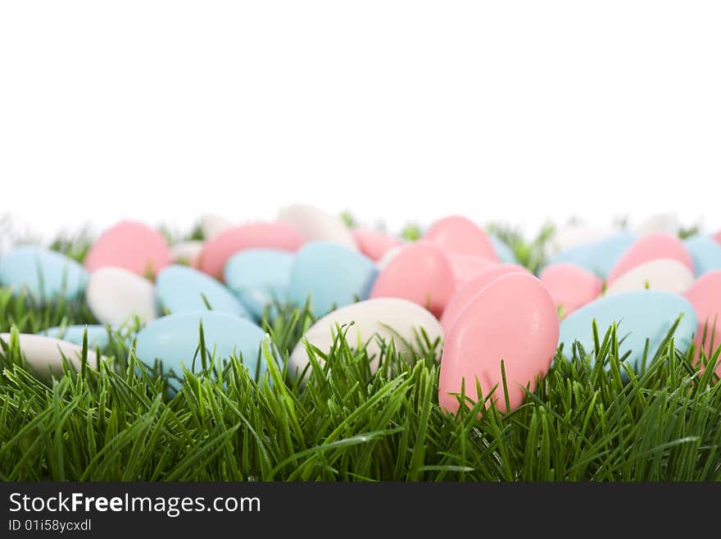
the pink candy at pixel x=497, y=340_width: 0.018 meters
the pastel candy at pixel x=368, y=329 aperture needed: 0.014 meters
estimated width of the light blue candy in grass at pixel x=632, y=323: 0.015 meters
